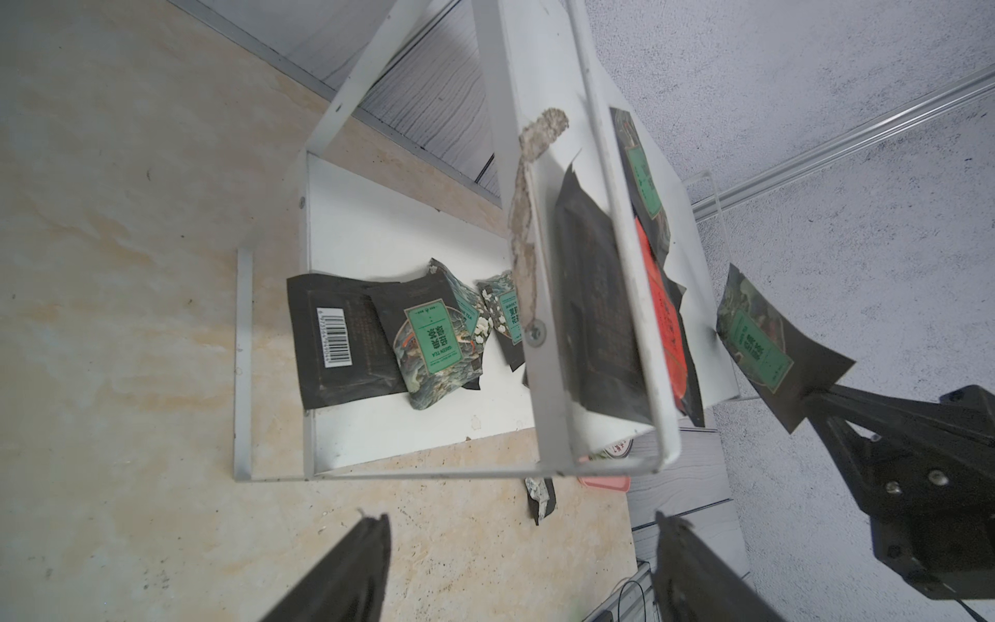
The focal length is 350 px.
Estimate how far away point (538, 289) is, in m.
0.101
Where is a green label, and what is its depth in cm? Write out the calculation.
Position in the image: (430, 320)
Opposite edges: (424, 305), (448, 367)
Span in the image = √((448 - 424)² + (367 - 305)²) = 66 px
True span ≈ 4.9 cm
Depth = focal length × true span / span in the image = 350 × 4.9 / 66 = 26.0 cm
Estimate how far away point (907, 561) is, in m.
0.187
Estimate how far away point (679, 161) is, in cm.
68.3
